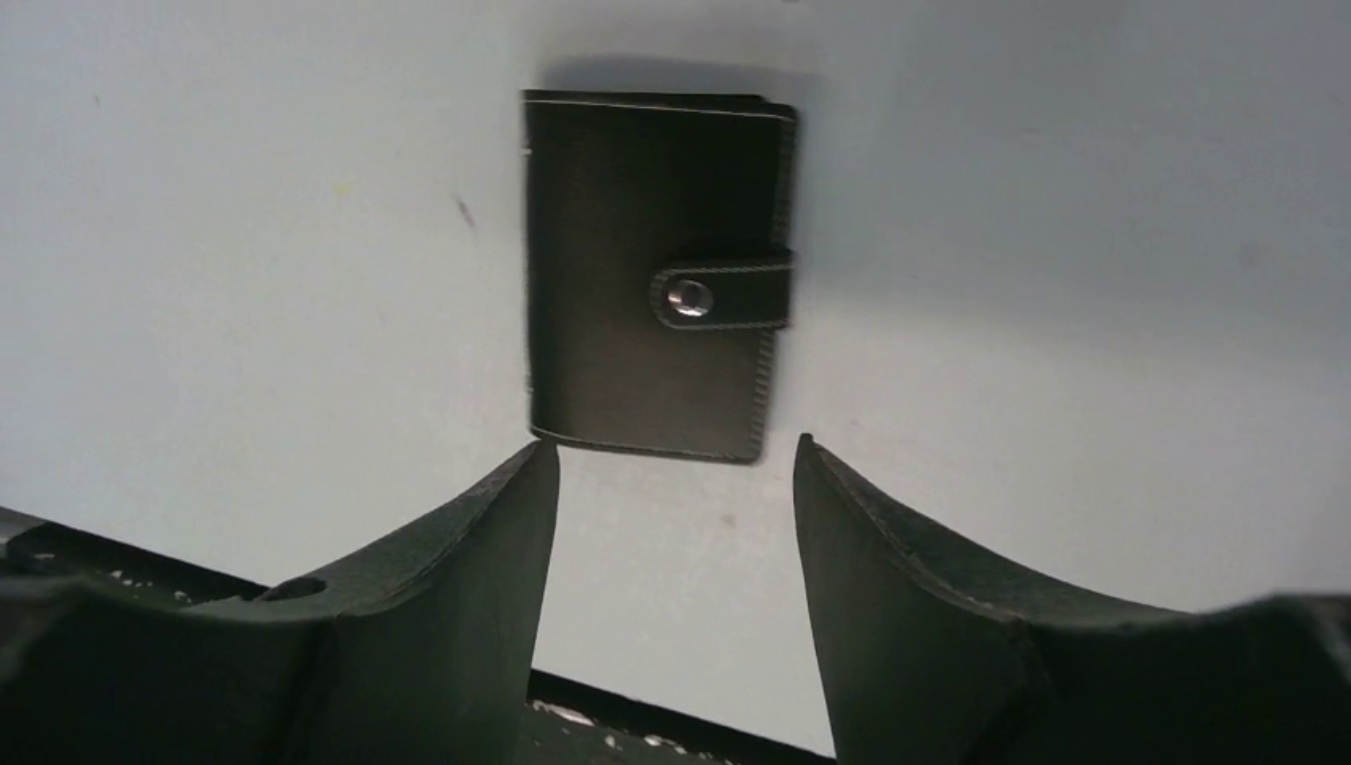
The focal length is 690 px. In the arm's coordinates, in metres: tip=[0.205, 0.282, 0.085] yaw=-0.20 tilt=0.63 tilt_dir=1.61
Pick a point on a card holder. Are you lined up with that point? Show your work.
Card holder: at (658, 168)
Spot straight below the gripper: (711, 382)
Offset right in the picture ≈ -0.014 m
Offset up in the picture ≈ 0.061 m
Picture right, in the arm's axes = (cos(yaw), sin(yaw)) = (cos(-0.20), sin(-0.20)) = (0.980, -0.199)
Picture up, in the arm's axes = (-sin(yaw), cos(yaw)) = (0.199, 0.980)
Move = offset right · picture right + offset up · picture up = -0.014 · (0.980, -0.199) + 0.061 · (0.199, 0.980) = (-0.002, 0.063) m
New position = tip + move = (0.205, 0.282) + (-0.002, 0.063) = (0.203, 0.345) m
Length of the move = √((-0.002)² + 0.063²) = 0.063 m
Lined up (within 0.02 m)? 0.063 ≥ 0.02, so no
